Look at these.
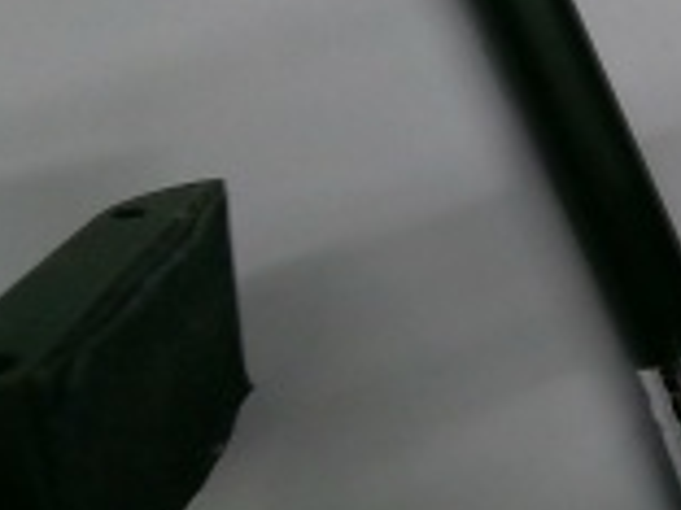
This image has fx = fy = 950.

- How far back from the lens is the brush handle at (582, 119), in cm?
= 11.3
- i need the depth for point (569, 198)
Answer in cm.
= 11.6
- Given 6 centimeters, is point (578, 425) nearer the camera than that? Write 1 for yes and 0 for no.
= 0
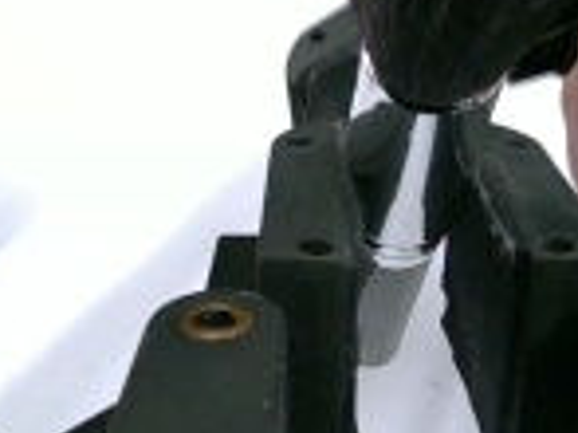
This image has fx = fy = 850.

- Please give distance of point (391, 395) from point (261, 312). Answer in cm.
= 19.6
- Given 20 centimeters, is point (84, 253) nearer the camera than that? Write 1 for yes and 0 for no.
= 0
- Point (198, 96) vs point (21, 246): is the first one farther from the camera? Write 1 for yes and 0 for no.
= 1
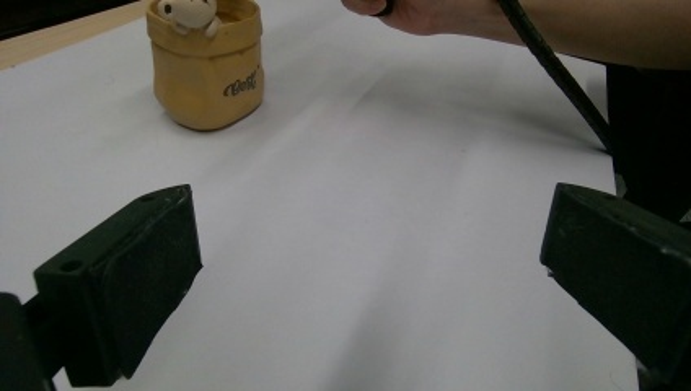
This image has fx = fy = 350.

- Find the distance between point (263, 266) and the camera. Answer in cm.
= 19.5
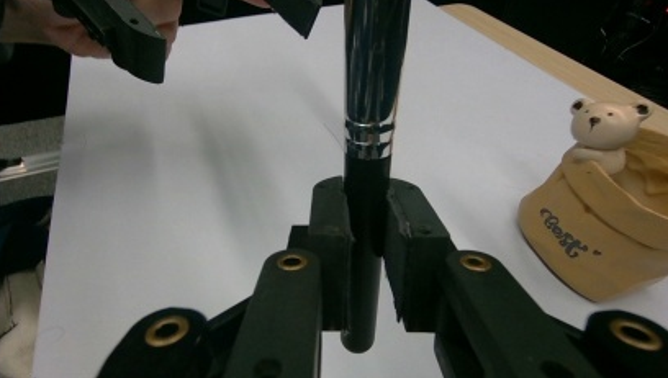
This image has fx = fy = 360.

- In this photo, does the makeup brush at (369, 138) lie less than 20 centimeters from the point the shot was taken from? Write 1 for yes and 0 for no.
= 1
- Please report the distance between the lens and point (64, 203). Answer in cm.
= 25.3
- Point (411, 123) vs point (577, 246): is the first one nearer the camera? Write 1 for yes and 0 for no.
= 0
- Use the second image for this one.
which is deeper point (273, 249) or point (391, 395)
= point (391, 395)
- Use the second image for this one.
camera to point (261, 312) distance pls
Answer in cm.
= 7.6
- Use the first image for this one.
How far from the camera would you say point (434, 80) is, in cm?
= 12.0
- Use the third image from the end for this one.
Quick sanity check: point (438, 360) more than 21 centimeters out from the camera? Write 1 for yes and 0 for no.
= 1
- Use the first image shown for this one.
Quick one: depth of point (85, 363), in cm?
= 7.1
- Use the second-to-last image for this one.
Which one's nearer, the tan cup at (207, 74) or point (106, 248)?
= point (106, 248)
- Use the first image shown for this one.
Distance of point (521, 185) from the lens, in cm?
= 12.1
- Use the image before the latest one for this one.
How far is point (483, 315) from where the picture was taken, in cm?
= 18.9
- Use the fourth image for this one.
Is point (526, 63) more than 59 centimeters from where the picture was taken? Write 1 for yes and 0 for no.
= 0
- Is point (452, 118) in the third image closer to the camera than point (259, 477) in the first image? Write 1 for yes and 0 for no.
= 0
